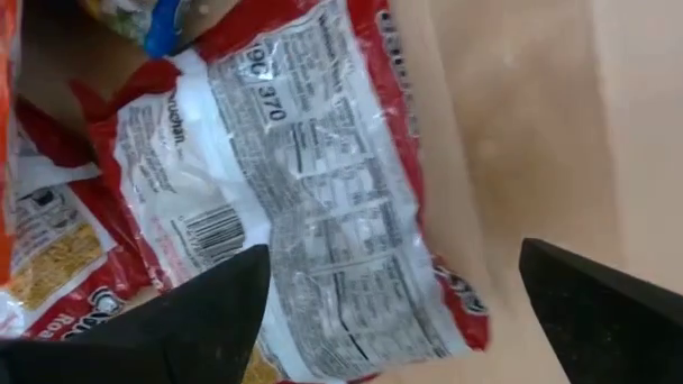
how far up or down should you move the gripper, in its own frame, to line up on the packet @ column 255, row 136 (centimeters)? 3.5 cm up
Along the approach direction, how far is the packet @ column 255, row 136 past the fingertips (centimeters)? About 1.7 cm
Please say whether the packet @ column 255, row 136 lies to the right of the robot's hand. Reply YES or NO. NO
